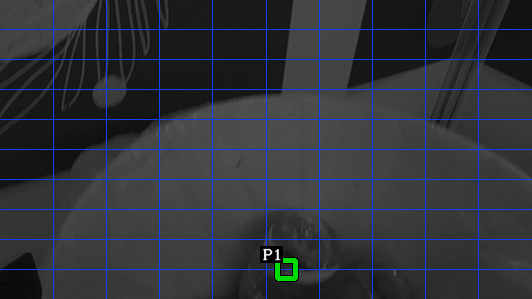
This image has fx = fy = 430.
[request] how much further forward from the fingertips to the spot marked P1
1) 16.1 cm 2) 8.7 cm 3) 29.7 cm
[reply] 1)
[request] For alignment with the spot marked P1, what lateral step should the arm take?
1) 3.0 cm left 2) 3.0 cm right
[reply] 2)
